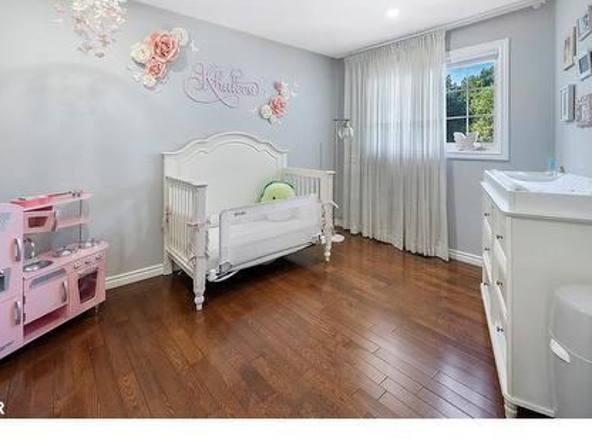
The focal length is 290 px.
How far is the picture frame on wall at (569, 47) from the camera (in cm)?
183.9
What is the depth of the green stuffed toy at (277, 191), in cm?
290.6
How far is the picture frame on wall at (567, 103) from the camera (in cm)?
187.8
